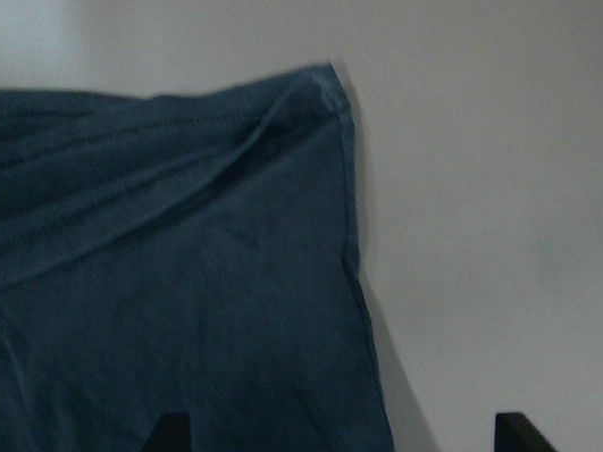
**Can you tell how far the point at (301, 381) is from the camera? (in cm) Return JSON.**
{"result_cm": 25}

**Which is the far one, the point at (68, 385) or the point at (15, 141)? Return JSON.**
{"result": "point at (15, 141)"}

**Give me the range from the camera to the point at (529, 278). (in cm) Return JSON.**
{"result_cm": 24}

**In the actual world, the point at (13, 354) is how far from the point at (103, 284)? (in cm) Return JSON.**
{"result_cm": 6}

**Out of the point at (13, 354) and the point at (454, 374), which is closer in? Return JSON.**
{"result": "point at (454, 374)"}

